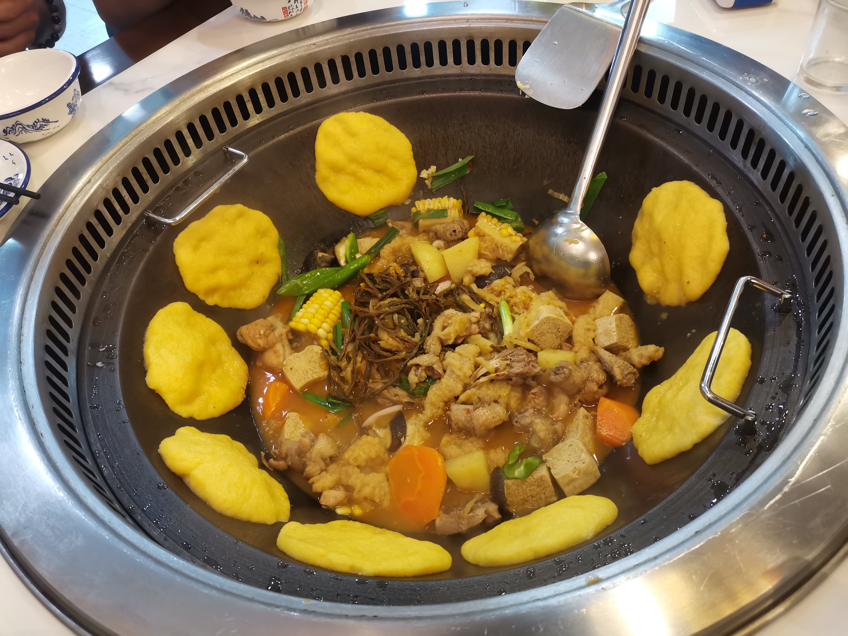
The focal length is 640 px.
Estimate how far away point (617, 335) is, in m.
0.646
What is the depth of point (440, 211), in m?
0.796
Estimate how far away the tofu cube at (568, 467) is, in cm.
57.4
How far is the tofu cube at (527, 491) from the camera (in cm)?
56.9
